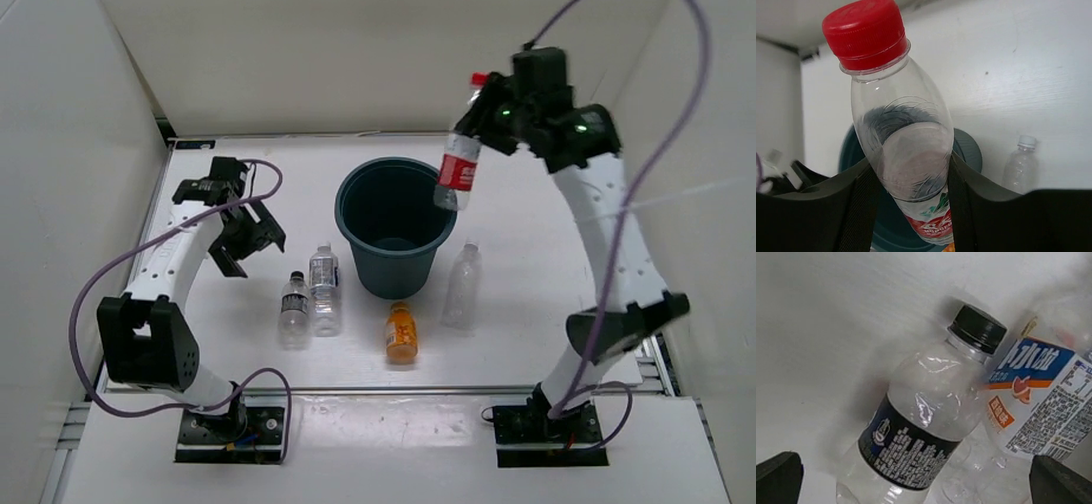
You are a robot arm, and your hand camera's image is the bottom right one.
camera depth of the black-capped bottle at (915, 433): 9.3 inches
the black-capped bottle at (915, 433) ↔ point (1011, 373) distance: 2.8 inches
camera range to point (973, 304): 10.1 inches
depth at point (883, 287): 9.6 inches
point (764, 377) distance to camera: 10.3 inches
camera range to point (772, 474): 4.8 inches
